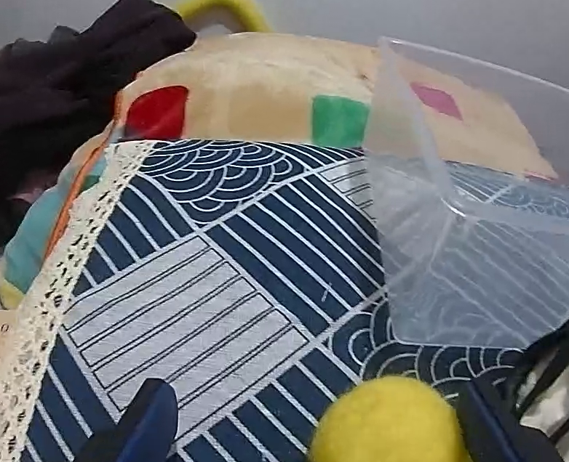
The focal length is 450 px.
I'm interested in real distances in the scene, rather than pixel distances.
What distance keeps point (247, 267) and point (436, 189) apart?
0.089 m

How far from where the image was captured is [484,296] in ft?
0.472

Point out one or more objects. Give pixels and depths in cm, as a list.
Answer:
- bed (201,293): 17.3 cm

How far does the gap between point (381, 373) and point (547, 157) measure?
215mm

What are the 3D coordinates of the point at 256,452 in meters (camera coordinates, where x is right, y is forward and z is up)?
(-0.010, 0.129, -0.070)

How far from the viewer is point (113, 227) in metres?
0.193

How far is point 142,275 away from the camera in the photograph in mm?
176

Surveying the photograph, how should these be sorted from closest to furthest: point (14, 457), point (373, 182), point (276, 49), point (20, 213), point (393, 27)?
point (14, 457) → point (373, 182) → point (20, 213) → point (276, 49) → point (393, 27)

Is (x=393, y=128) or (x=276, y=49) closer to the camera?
(x=393, y=128)

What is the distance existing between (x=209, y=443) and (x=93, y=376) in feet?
0.156

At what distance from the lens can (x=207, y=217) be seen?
20.6cm

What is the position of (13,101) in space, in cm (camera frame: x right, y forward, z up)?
(-37.5, 51.9, 18.5)

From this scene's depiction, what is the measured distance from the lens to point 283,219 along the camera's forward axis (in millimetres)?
208

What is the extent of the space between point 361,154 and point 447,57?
7.9 cm

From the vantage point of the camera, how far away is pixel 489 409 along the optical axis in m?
0.086

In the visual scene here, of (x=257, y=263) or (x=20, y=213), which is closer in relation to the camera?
(x=257, y=263)

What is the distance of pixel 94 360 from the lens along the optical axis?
0.145m

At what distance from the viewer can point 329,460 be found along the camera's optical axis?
9.8 centimetres
